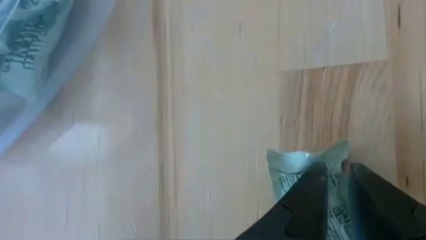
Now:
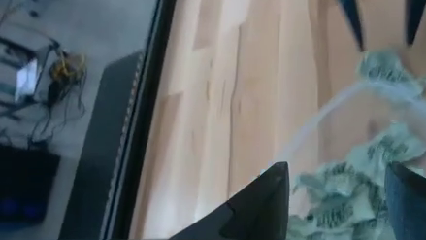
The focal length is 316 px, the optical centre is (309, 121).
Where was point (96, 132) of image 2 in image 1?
out of view
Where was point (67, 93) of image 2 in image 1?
out of view
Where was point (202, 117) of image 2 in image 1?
out of view
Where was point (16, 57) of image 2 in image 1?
out of view
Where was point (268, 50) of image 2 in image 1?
out of view
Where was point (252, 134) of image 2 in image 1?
out of view
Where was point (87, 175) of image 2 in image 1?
out of view
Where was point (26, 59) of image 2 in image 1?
out of view
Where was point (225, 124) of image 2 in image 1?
out of view
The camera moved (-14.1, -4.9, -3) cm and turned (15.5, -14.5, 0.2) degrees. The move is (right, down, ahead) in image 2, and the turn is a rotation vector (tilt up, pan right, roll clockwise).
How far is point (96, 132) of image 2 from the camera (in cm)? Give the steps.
Same point in image 1: out of view, so can't triangulate
Depth ≈ 205.3 cm
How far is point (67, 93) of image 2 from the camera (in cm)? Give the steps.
Same point in image 1: out of view, so can't triangulate
Depth ≈ 243.8 cm
